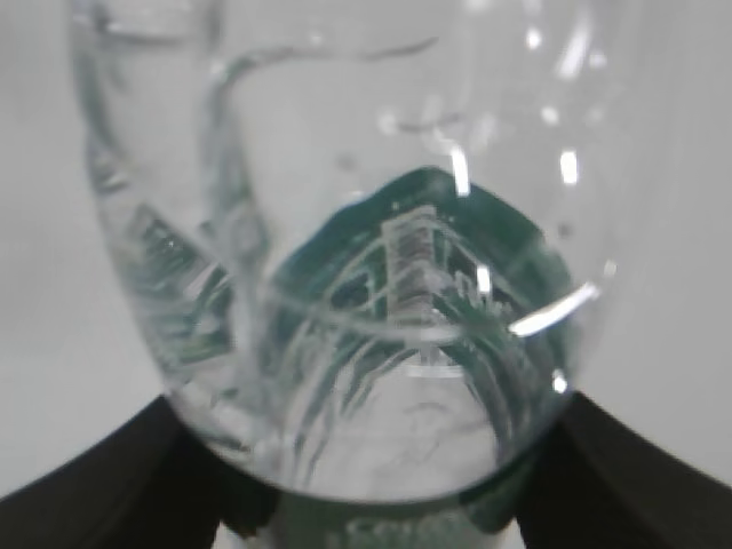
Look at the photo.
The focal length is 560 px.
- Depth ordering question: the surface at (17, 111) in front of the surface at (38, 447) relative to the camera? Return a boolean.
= True
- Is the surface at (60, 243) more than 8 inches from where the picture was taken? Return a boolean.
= True
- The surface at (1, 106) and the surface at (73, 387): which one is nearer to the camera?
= surface at (1, 106)
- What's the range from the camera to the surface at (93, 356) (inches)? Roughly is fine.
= 11
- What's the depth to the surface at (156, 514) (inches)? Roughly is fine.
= 3
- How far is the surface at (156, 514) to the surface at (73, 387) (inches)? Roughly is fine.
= 9
